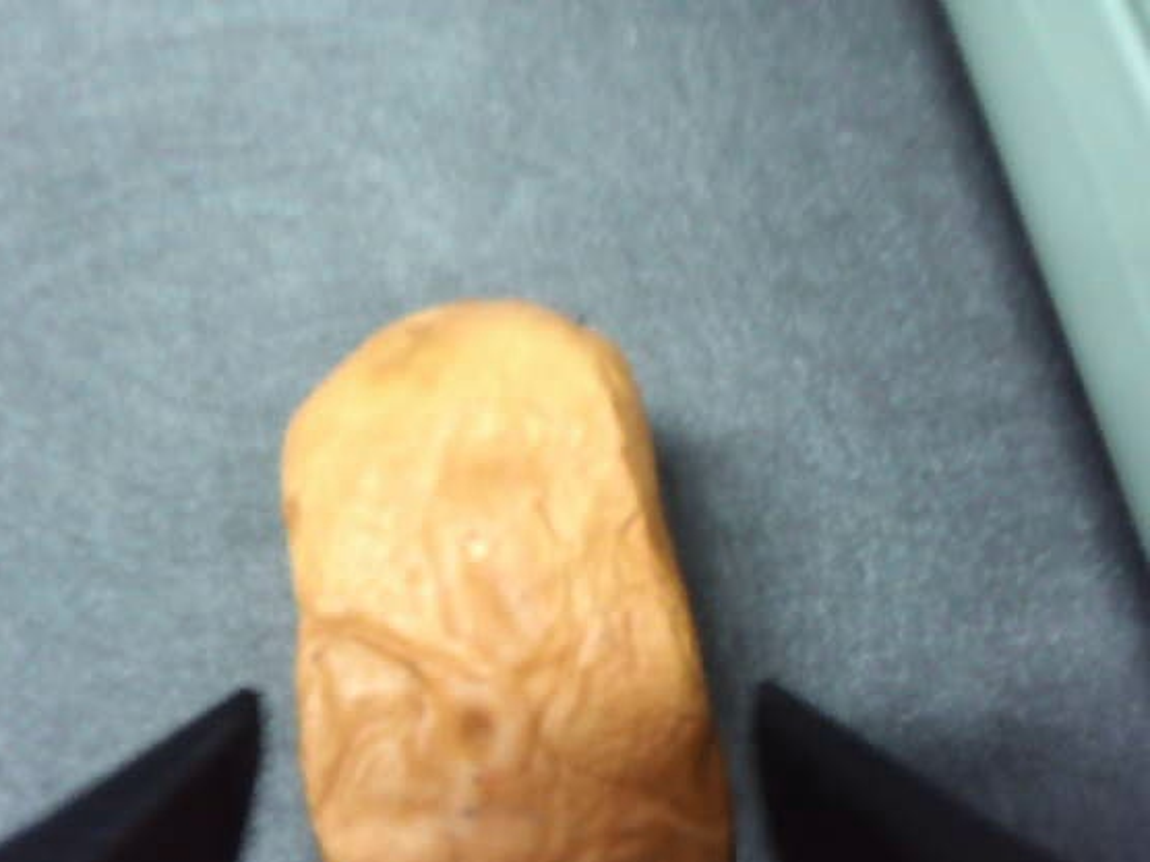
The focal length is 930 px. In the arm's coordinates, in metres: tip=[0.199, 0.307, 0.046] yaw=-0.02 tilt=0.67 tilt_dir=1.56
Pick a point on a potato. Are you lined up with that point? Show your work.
Potato: at (513, 763)
Where the gripper would land, going straight down: (512, 716)
Offset right in the picture ≈ 0.000 m
Offset up in the picture ≈ -0.006 m
Picture right, in the arm's axes = (cos(yaw), sin(yaw)) = (cos(-0.02), sin(-0.02)) = (1.000, -0.020)
Picture up, in the arm's axes = (-sin(yaw), cos(yaw)) = (0.020, 1.000)
Move = offset right × picture right + offset up × picture up = 0.000 × (1.000, -0.020) + (-0.006) × (0.020, 1.000) = (0.000, -0.006) m
Goal = tip + move = (0.199, 0.307) + (0.000, -0.006) = (0.199, 0.301) m
Length of the move = √(0.000² + (-0.006)²) = 0.006 m
Lined up (within 0.02 m)? 0.006 < 0.02, so yes
